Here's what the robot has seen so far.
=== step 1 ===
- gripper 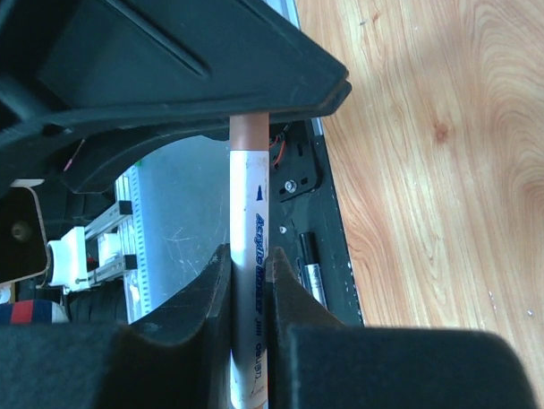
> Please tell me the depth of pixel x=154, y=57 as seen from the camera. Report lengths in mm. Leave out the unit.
107
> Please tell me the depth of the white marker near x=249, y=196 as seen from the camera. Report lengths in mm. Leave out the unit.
123
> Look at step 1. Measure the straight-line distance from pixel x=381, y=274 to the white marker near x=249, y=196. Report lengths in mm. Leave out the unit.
255
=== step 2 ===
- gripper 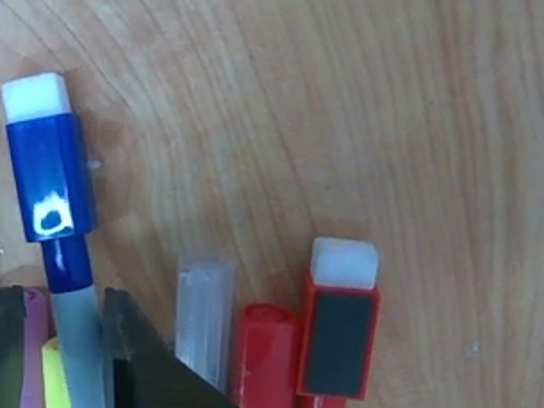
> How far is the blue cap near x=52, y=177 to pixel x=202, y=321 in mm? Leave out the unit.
41
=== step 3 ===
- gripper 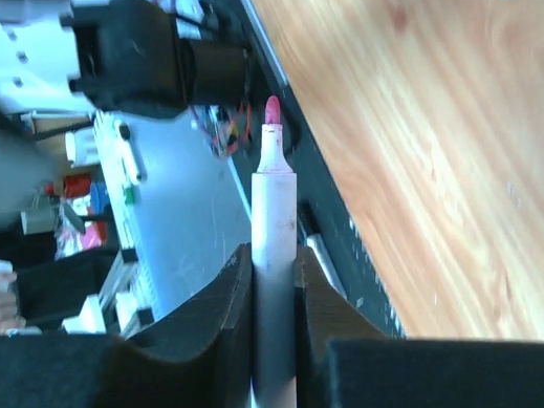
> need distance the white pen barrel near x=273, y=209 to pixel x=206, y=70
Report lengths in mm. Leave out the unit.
272
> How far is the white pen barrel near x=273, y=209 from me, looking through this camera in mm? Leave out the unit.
137
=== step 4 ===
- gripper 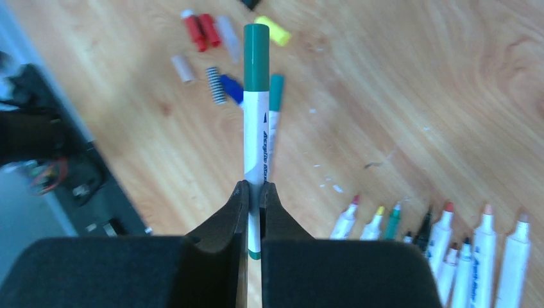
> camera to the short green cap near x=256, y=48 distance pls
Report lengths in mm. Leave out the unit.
126
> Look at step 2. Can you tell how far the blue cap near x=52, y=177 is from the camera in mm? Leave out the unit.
139
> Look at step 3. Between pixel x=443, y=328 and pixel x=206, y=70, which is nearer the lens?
pixel x=443, y=328
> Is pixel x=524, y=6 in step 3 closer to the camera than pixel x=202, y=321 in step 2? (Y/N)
N
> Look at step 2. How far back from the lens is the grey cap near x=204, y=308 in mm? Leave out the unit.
152
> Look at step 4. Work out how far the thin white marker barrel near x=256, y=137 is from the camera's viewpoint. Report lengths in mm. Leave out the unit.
138
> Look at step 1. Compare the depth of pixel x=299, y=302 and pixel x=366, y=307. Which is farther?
pixel x=366, y=307
